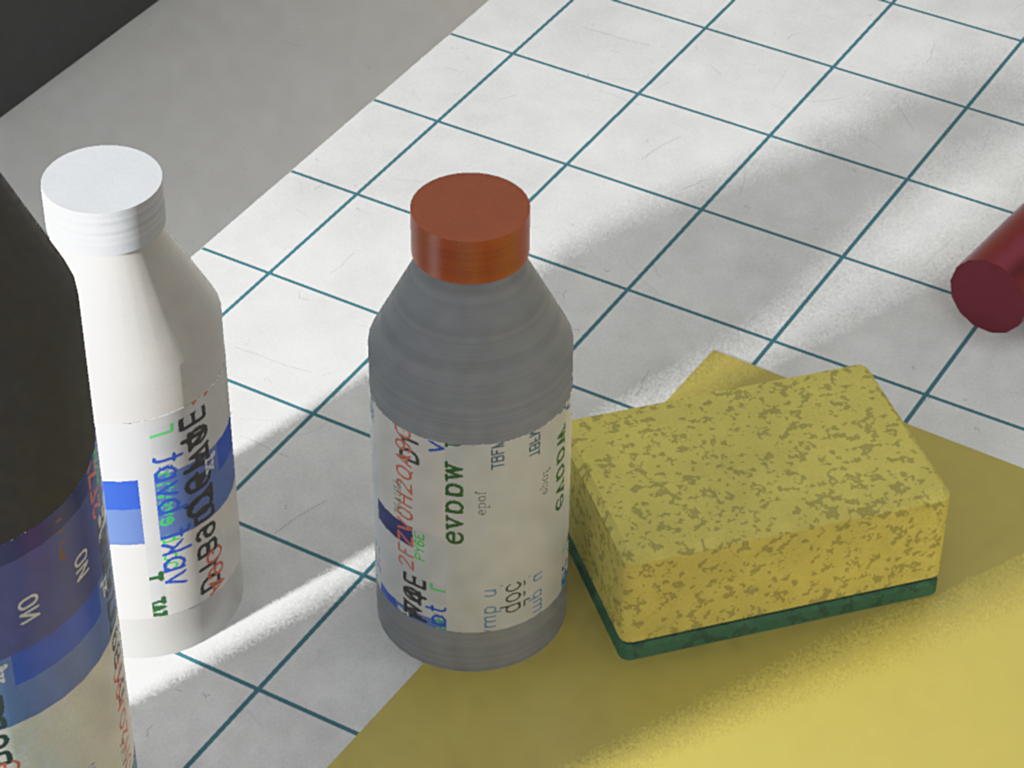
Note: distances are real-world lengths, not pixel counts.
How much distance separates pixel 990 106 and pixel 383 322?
0.35 m

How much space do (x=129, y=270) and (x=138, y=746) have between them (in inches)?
5.16

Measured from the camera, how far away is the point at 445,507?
0.68 m

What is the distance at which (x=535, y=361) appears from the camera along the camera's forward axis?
66.0cm

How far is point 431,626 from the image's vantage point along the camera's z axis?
708 mm

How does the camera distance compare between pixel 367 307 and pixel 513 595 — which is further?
pixel 367 307

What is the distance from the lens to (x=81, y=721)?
0.58 meters

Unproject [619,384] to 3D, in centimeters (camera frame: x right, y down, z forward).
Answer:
(3.3, 0.0, 81.4)

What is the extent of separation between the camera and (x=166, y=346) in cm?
66.1

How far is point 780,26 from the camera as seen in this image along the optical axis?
0.98 metres

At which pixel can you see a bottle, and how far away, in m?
(471, 435), 0.662 m

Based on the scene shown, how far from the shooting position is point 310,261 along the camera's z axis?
863 millimetres

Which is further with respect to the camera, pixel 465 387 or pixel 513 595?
pixel 513 595

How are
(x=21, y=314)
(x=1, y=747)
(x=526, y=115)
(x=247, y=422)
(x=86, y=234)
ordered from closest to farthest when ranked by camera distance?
(x=21, y=314) → (x=1, y=747) → (x=86, y=234) → (x=247, y=422) → (x=526, y=115)

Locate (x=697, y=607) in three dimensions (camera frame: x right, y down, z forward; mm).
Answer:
(51, 61, 713)

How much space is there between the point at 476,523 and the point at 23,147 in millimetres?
1895

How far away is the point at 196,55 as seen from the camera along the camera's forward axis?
8.631ft

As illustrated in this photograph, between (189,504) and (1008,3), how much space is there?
17.46 inches
